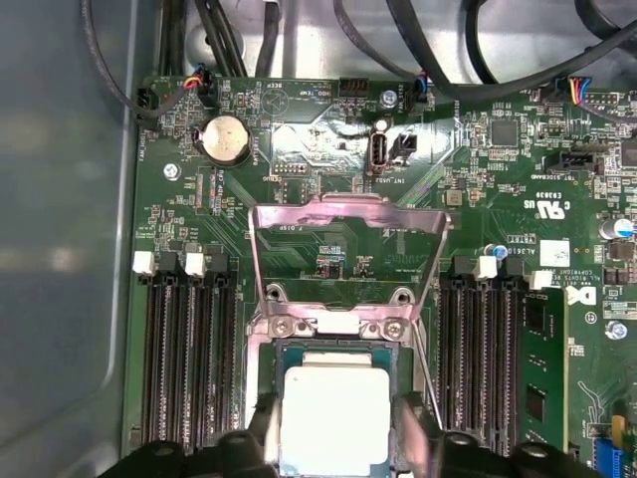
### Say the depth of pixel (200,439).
The depth is 16.5 cm.

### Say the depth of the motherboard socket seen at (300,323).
The depth is 16.5 cm.

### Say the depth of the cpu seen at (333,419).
The depth is 15.8 cm.

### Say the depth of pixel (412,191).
The depth is 17.3 cm.

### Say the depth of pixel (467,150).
The depth is 17.4 cm.

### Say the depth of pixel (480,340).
The depth is 16.5 cm.

